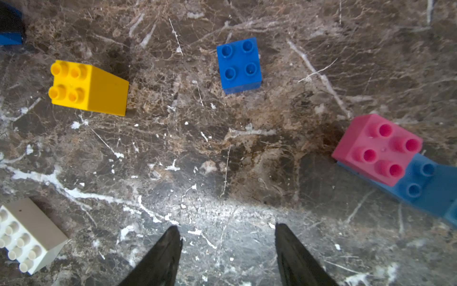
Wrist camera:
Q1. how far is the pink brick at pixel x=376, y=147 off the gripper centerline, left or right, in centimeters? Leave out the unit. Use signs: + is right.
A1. 9.1

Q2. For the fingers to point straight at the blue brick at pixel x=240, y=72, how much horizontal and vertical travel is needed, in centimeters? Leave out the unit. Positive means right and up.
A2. [0.9, 7.8]

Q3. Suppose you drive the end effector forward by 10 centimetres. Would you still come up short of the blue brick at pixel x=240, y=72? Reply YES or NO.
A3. NO

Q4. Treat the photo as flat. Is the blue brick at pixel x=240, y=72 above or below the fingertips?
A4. above

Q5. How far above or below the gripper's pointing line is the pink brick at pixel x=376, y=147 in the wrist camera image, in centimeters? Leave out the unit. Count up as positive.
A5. 4.1

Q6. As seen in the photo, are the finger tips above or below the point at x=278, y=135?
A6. below

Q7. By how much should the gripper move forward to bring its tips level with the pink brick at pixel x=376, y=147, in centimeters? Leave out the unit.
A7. 2.5

